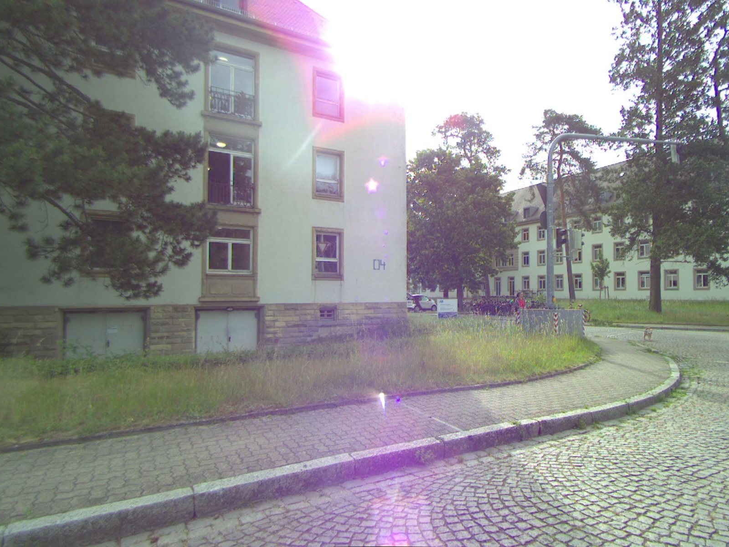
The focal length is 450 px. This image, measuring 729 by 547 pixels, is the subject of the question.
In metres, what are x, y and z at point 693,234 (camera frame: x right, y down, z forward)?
(15.77, -1.77, 20.76)

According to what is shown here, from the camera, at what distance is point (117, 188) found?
29.1 ft

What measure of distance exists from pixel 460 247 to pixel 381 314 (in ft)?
46.8

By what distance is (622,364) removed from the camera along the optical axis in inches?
355

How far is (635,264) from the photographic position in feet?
168

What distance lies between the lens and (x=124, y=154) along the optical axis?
34.9 feet

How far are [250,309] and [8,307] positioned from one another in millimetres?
7770

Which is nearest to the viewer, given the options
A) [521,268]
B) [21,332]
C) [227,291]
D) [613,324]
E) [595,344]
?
[595,344]

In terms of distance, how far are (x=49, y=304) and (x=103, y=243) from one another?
773cm

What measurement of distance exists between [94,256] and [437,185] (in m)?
28.2

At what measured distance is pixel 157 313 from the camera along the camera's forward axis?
16952 mm

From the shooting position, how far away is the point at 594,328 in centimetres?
1853

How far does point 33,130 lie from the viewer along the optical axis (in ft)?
24.7

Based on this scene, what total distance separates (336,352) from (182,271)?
396 inches

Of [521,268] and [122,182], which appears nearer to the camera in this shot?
[122,182]

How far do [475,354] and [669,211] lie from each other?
89.3 ft

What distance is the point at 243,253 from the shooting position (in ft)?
70.5

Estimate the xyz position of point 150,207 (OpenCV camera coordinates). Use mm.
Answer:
(-5594, -1667, 12035)

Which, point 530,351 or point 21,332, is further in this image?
point 21,332

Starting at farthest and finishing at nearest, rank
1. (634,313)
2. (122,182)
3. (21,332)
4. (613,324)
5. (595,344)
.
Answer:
(634,313)
(613,324)
(21,332)
(595,344)
(122,182)

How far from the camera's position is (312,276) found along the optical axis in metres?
19.9

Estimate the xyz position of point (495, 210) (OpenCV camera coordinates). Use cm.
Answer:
(1051, -481, 3537)

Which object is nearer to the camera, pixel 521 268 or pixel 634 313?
pixel 634 313
